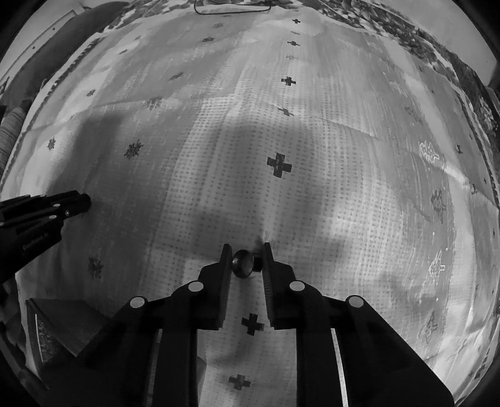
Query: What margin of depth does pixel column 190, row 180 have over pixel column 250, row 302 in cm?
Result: 2.8
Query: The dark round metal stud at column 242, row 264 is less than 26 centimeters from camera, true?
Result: yes
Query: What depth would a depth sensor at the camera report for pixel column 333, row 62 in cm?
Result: 19.4
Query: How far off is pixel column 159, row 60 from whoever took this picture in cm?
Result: 20.5
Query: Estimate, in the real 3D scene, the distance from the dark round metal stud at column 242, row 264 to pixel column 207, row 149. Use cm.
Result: 9.3
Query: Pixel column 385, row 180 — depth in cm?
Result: 13.8
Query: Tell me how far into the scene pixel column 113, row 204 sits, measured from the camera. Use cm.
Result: 14.1
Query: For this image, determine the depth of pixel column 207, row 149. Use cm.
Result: 14.9
